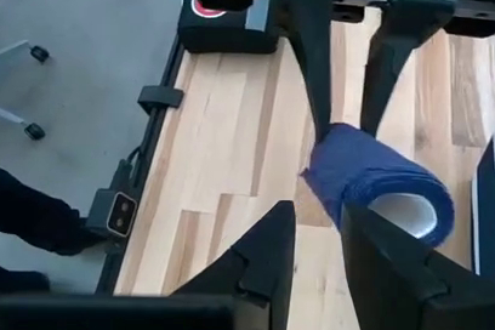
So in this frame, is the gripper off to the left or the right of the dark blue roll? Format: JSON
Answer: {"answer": "left"}
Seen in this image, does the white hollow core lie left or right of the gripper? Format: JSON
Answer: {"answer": "right"}
